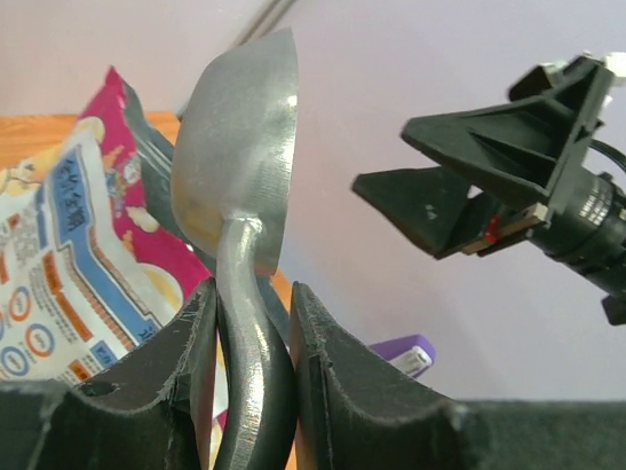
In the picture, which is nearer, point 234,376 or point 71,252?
point 234,376

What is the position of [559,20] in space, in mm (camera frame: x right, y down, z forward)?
(316, -278, 673)

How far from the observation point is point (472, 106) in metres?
0.74

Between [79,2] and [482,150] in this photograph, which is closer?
[482,150]

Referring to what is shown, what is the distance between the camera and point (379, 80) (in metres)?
0.79

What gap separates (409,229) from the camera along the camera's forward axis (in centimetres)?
35.3

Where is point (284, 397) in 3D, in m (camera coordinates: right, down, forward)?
(-0.007, 0.036, 0.111)

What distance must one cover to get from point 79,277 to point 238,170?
0.693ft

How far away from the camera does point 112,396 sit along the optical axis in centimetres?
6.6

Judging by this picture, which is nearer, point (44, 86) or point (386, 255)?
point (44, 86)

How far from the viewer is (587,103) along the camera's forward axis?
0.937 feet

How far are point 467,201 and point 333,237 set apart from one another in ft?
1.75

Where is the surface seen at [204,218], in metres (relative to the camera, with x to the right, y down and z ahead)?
(-0.036, -0.005, 0.159)

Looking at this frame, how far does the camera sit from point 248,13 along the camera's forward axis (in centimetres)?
82.7

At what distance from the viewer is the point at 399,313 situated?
2.846 feet

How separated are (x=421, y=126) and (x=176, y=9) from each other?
566mm

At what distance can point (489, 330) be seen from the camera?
805mm

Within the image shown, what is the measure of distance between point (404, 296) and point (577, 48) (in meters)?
0.43

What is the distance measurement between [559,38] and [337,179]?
373 mm

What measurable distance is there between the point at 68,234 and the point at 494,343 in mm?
681

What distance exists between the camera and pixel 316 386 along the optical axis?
3.43 inches

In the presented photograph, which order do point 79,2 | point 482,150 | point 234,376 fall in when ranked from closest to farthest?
point 234,376, point 482,150, point 79,2

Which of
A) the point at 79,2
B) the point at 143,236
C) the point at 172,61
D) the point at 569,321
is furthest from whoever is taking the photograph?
the point at 172,61
